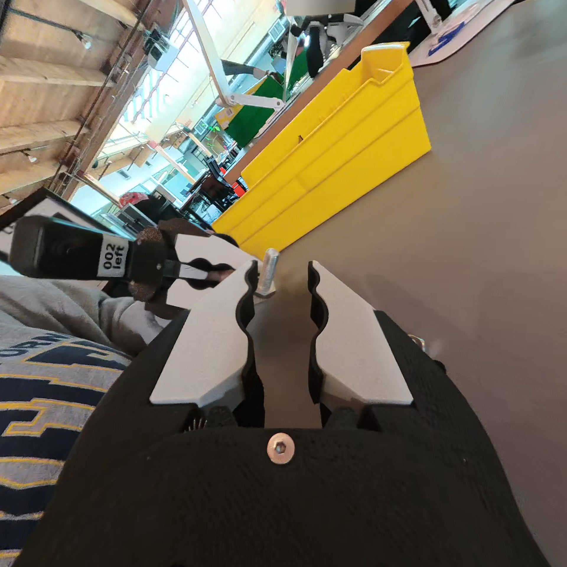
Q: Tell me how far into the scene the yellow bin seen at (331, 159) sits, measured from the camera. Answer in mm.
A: ~271mm
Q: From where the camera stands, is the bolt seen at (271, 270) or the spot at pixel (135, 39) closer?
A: The bolt seen at (271, 270)
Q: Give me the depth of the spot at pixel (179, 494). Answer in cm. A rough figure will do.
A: ~4cm
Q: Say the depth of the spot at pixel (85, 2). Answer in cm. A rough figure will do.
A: ~314cm
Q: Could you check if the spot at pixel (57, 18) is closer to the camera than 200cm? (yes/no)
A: No
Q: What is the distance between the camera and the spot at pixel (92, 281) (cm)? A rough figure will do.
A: ~74cm
